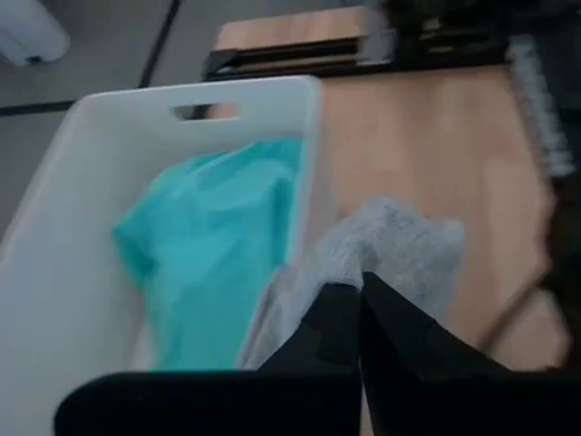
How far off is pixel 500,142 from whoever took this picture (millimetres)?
about 538 mm

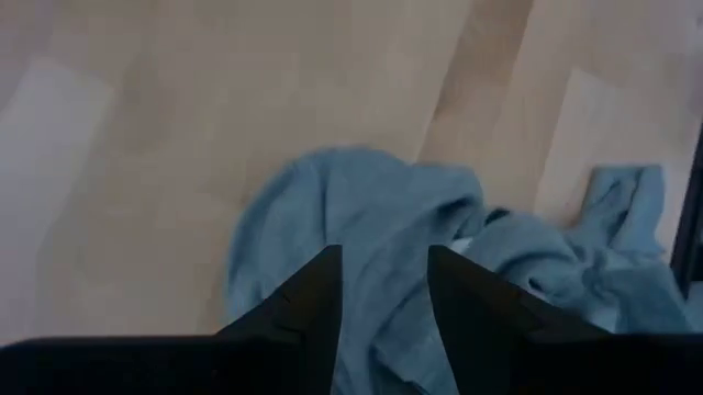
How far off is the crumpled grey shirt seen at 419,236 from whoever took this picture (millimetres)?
about 186 mm

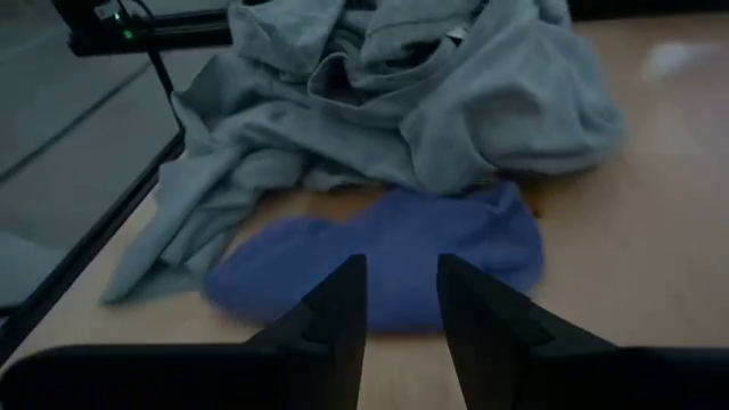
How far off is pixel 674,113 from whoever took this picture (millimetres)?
about 233 mm

